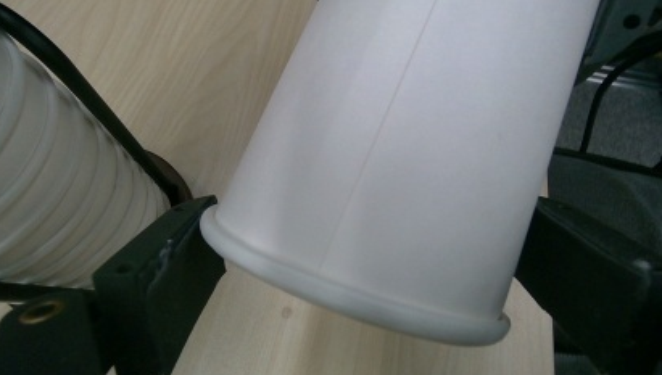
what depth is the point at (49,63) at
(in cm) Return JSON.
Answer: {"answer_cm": 11.2}
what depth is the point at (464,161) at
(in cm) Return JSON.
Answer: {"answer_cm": 6.2}
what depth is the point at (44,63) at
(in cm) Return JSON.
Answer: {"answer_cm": 11.2}
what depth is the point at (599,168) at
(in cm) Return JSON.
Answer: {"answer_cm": 35.6}
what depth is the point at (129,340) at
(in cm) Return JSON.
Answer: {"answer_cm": 6.2}
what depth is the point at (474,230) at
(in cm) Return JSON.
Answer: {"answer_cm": 6.2}
